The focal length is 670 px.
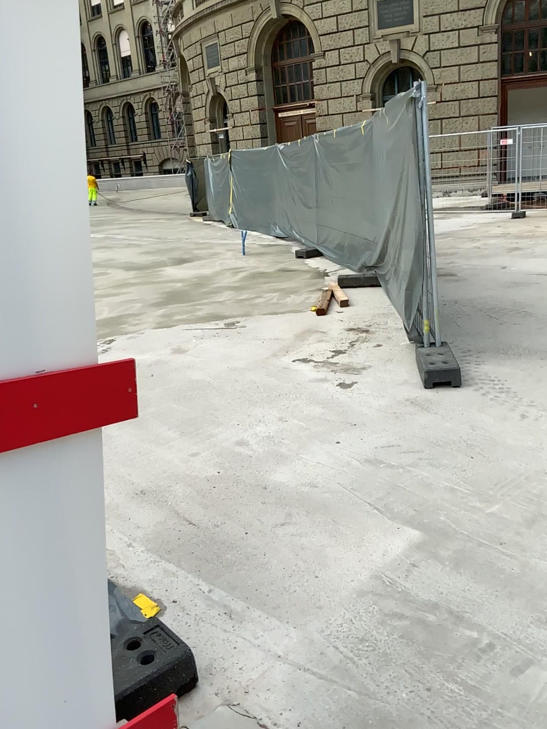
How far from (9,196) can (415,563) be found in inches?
80.9

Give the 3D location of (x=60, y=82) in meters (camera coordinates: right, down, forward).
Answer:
(-0.44, -0.58, 1.39)

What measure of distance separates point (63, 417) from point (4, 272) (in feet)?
1.11

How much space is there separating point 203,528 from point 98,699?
1.35 meters

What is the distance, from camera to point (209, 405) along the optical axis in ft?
14.9

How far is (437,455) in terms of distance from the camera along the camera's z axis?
360 cm

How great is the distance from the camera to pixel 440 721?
1.94 metres

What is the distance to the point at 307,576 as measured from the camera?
2.65 m

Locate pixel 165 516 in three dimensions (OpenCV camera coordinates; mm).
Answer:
(-510, 715, 3195)

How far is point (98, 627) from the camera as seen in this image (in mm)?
1680

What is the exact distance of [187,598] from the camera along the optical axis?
2.58 meters

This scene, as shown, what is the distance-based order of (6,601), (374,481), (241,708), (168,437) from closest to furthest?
(6,601) → (241,708) → (374,481) → (168,437)

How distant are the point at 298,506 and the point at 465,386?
1.86 meters

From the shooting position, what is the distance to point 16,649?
1.52m

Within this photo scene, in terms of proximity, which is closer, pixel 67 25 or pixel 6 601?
pixel 67 25

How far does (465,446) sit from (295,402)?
124 centimetres

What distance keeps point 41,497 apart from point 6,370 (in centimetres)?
30

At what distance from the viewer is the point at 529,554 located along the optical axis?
268 cm

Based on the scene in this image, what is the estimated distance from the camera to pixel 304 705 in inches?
80.0

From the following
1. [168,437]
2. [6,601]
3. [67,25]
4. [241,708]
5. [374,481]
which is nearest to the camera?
[67,25]

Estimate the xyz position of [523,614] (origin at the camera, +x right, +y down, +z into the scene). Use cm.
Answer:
(87, 87, 235)

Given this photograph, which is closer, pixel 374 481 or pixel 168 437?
pixel 374 481
